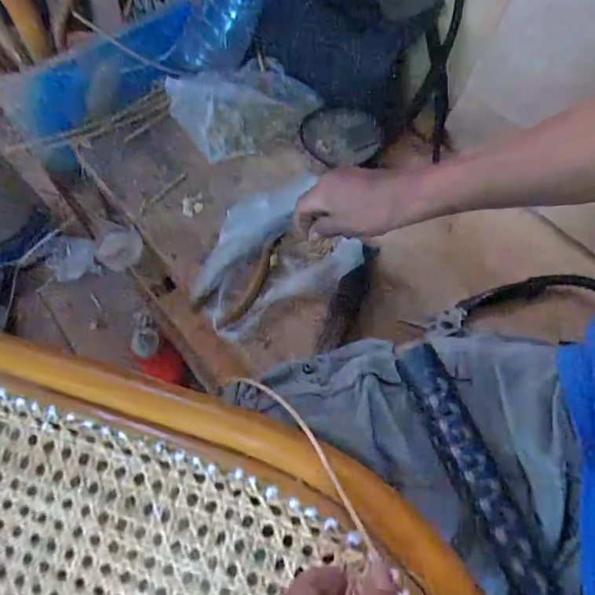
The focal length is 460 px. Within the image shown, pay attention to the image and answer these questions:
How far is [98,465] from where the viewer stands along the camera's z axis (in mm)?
300

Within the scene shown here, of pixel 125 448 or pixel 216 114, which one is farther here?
pixel 216 114

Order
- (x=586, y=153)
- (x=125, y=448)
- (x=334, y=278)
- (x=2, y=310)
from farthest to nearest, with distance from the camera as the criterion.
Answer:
(x=2, y=310) > (x=334, y=278) > (x=586, y=153) > (x=125, y=448)

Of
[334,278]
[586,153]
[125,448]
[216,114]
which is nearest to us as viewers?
[125,448]

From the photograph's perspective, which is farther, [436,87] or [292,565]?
[436,87]

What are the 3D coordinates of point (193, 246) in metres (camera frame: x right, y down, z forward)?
(-0.115, -0.056, 0.508)

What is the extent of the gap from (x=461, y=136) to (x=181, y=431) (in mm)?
487

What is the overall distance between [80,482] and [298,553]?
0.487 ft

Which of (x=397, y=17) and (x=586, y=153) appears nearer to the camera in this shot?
(x=586, y=153)

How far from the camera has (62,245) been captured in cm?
80.8

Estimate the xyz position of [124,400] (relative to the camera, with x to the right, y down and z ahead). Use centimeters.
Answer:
(-11.7, 7.0, 31.1)

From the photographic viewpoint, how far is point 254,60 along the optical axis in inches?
23.18

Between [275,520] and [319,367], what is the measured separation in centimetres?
13.9

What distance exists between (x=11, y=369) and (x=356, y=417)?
0.241m

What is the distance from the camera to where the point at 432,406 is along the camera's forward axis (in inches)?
11.64

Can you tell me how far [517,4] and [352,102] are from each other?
0.702 ft

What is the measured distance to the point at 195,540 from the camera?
0.283 m

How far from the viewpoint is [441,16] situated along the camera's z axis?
57.8 cm

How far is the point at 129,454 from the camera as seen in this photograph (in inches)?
11.79

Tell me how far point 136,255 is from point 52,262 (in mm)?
347

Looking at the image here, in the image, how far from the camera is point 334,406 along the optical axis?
322 millimetres

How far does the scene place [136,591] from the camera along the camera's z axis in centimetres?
28.1

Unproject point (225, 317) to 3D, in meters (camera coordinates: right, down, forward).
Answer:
(-0.072, 0.020, 0.459)
